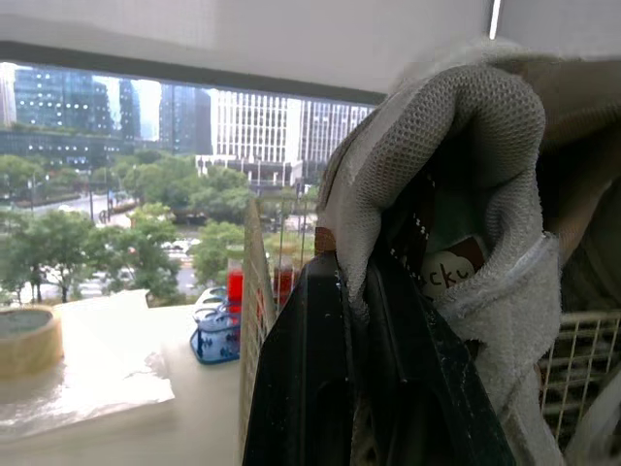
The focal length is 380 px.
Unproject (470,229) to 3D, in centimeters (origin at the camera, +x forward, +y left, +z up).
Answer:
(8.7, -3.6, 0.0)

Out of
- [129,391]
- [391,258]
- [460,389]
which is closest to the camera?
[460,389]

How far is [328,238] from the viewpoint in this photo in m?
0.09

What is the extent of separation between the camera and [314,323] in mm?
66

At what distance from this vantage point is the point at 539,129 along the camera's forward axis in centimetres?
7.0

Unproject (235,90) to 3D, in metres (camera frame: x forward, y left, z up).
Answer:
(0.822, 0.168, 0.304)

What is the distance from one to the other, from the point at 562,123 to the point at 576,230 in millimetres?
27

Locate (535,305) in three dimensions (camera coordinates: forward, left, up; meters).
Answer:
(0.073, -0.043, -0.014)

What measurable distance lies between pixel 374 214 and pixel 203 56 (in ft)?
2.65

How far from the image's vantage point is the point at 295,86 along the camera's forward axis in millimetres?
867

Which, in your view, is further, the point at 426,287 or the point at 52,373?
the point at 52,373

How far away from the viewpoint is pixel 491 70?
69 millimetres

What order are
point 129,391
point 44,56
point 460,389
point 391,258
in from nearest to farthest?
point 460,389 < point 391,258 < point 129,391 < point 44,56

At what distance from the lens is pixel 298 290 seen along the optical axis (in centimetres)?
7.4

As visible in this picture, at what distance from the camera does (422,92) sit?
68 millimetres

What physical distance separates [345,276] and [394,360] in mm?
21

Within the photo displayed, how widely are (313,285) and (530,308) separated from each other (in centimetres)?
4.2

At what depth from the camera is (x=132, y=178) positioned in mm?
790

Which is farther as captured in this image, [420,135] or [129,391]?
[129,391]

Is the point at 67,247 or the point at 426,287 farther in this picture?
the point at 67,247

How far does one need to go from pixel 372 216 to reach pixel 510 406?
47 mm

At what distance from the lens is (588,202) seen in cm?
9.1
